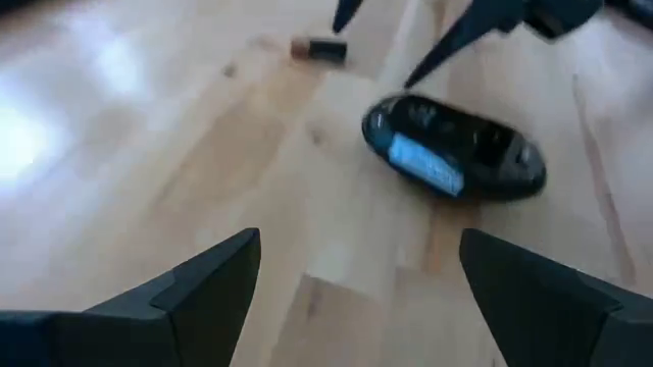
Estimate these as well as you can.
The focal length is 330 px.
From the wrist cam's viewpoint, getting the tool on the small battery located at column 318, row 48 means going up.
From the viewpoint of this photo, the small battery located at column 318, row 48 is 28.3cm away.
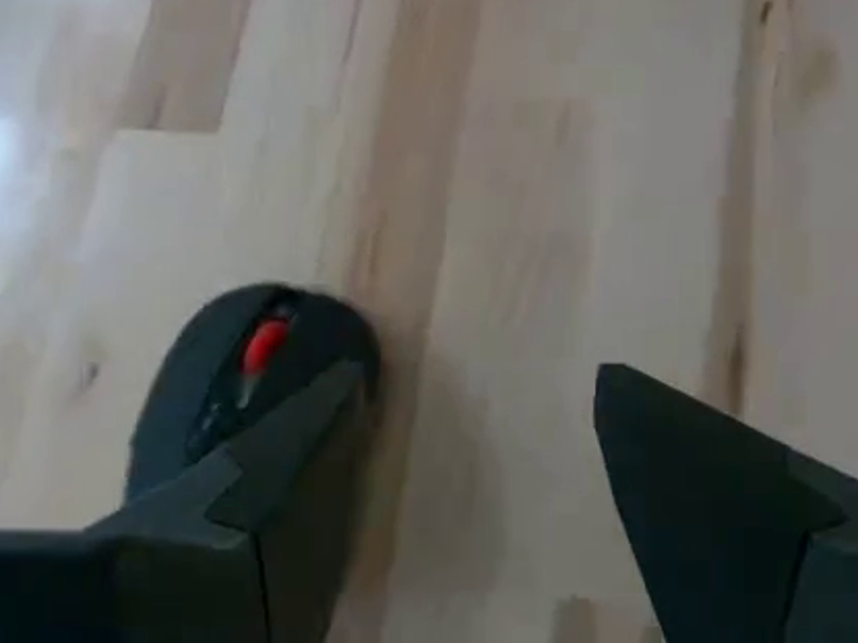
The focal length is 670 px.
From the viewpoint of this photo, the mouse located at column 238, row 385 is 17.1cm away.
